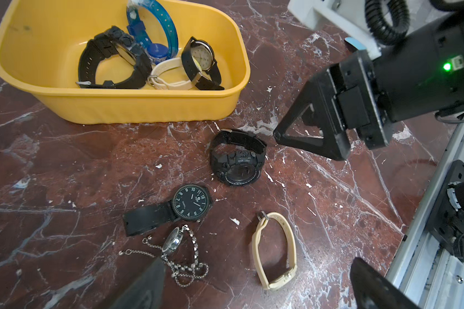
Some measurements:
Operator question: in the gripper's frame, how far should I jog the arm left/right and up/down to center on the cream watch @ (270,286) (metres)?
In the gripper's own frame, pointing the fingers straight at the cream watch @ (270,286) calls for a shift of 0.011 m right and 0.095 m down.
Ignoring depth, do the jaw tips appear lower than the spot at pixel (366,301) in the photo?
No.
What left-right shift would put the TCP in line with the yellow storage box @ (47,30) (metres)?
0.255 m left, approximately.
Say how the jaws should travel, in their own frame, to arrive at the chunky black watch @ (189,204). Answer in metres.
Shift 0.078 m left, 0.045 m down and 0.104 m forward.
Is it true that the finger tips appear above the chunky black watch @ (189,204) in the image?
No.
